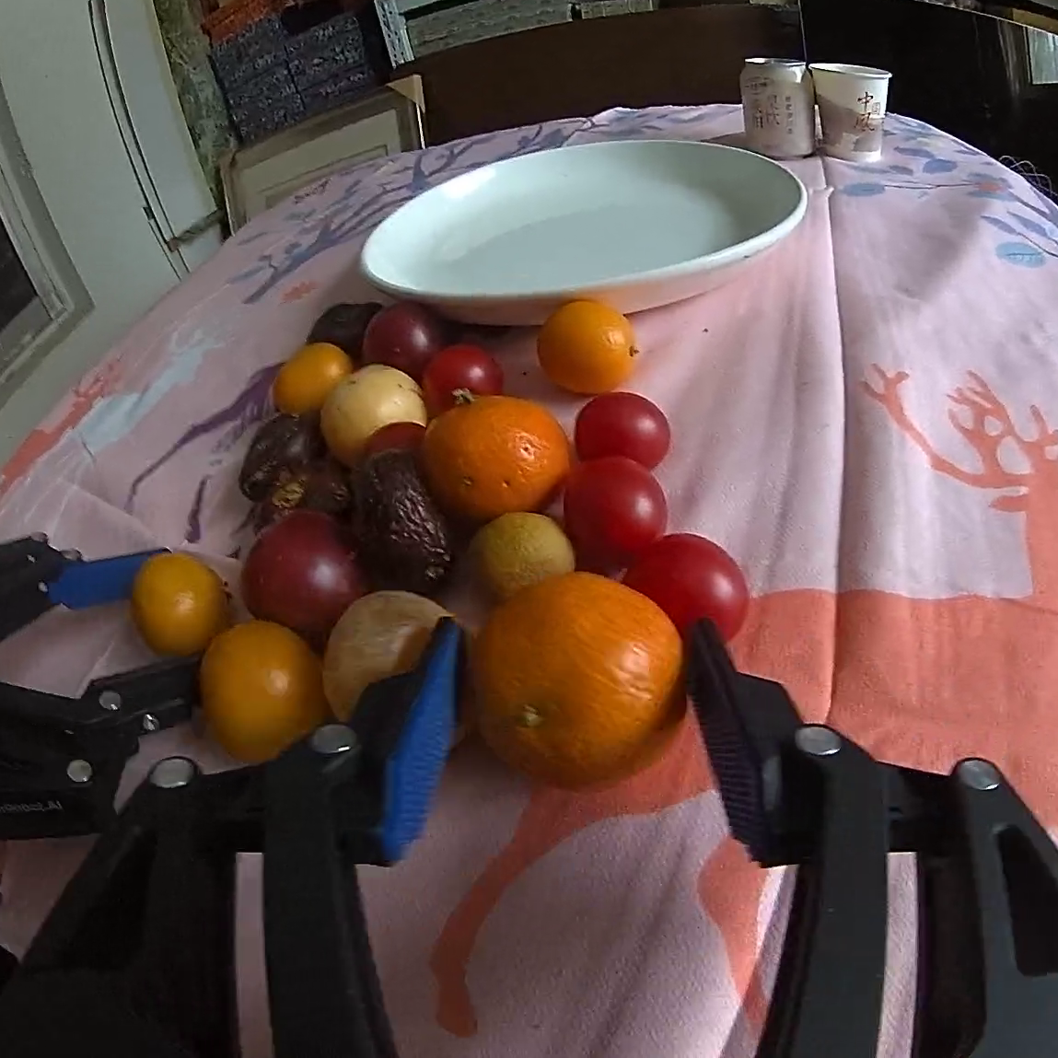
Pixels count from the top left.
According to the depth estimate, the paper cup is 33.9 cm from the camera.
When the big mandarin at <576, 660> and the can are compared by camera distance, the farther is the can.
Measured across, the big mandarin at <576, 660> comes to 4.1 cm.
